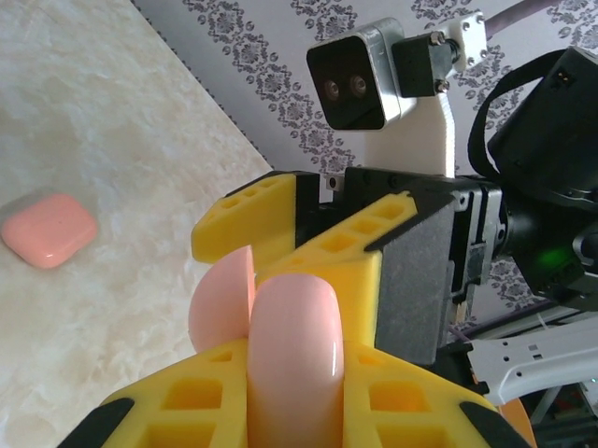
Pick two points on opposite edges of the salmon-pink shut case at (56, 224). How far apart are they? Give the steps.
True size ~ 5.6 cm
Opposite edges: (17, 254), (81, 206)
Apparent size = sqrt((81 - 17)**2 + (254 - 206)**2) = 80 px
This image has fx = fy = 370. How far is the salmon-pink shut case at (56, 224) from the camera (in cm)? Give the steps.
Depth = focal length * true size / apparent size = 370 * 5.6 / 80 = 25.9 cm
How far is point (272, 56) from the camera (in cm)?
60.0
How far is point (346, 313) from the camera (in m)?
0.107
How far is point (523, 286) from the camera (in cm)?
67.8
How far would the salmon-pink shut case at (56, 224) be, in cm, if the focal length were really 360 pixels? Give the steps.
Depth = focal length * true size / apparent size = 360 * 5.6 / 80 = 25.2 cm
